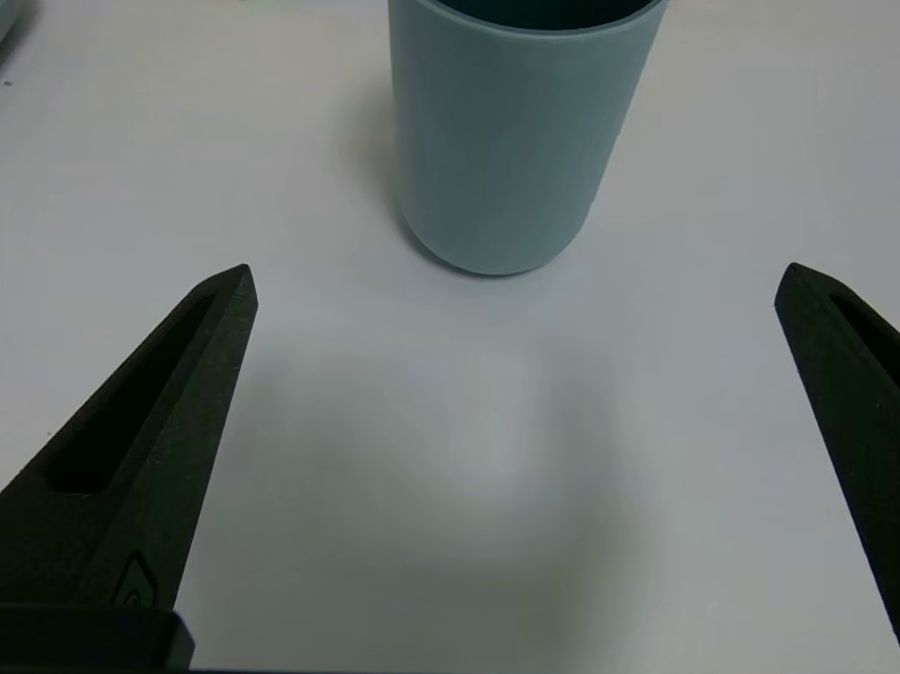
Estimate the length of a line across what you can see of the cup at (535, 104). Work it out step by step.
Actual size ≈ 6.2 cm
Edge pixels: (394, 104), (629, 104)
Size in the image = 629 - 394 = 235 px
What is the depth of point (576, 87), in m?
0.16
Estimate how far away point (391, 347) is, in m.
0.22
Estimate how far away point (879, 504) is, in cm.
8.7
